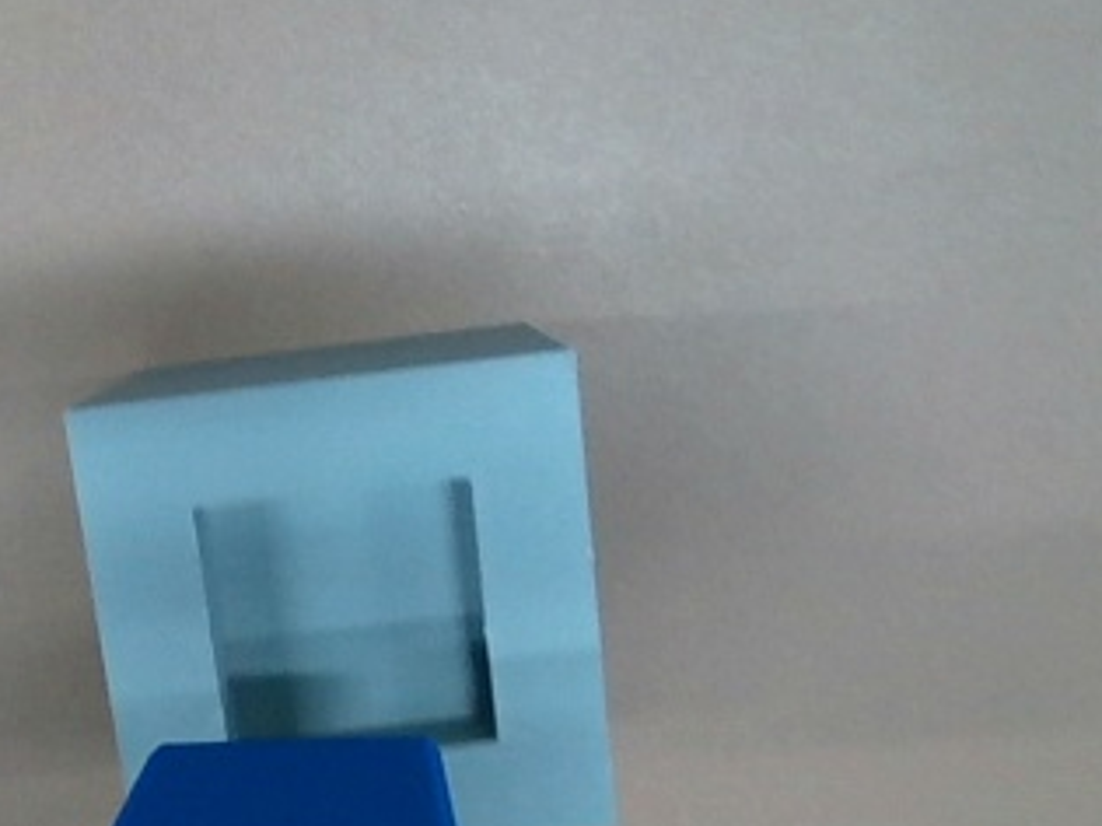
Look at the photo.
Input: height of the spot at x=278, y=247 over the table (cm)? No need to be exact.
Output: 0 cm
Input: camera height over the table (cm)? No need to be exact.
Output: 31 cm
